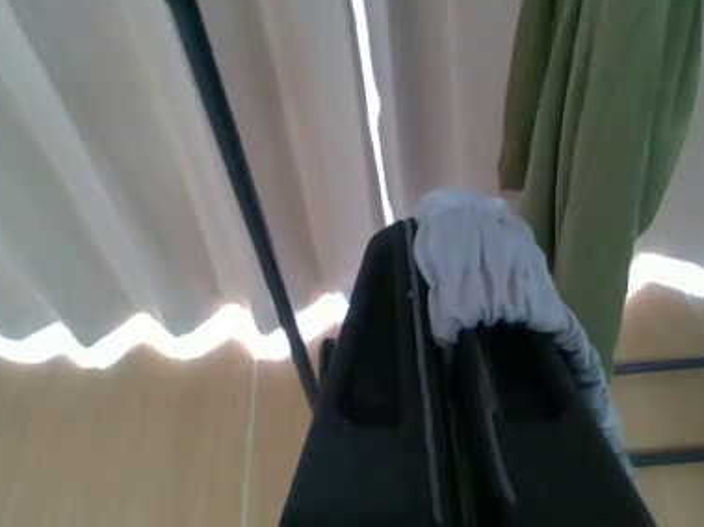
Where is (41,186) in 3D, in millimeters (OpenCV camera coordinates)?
(-425, -107, 850)

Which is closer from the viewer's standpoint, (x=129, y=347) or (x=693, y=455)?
(x=693, y=455)

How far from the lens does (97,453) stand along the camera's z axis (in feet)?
3.441

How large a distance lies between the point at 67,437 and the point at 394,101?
817mm

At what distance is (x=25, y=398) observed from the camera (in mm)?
1146

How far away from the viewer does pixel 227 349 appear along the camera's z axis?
1.145 m

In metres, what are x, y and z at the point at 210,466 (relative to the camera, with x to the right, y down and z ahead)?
(-0.229, 0.333, 0.998)

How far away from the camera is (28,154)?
31.67 inches

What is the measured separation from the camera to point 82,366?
46.14 inches

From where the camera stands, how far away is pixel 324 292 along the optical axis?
1012 mm

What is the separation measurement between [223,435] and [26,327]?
1.353 feet

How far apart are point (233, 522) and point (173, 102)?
62.4 centimetres

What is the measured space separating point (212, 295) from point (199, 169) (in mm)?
315

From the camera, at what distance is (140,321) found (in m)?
1.147

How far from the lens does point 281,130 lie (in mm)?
775

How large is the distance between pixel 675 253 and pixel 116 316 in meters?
0.962

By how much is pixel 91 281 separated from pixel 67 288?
1.65 inches

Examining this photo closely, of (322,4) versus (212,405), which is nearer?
(322,4)

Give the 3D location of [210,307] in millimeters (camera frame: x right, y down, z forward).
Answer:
(-257, 80, 1130)

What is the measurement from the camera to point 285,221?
0.891 m
